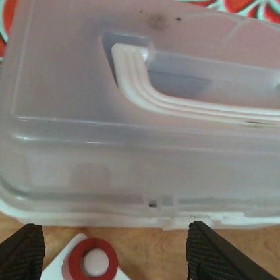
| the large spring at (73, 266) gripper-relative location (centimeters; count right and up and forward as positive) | [-2, -6, 3] |
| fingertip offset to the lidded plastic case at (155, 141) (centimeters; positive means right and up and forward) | [2, 2, 4] |
